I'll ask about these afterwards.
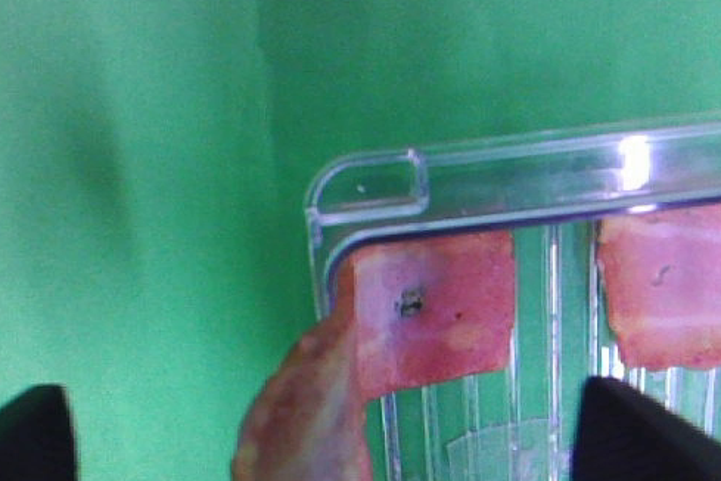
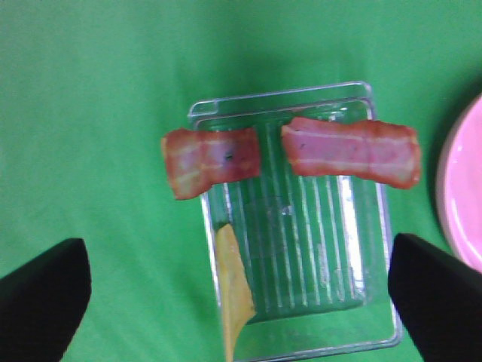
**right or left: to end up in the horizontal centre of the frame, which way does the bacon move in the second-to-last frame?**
left

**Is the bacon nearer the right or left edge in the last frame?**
right

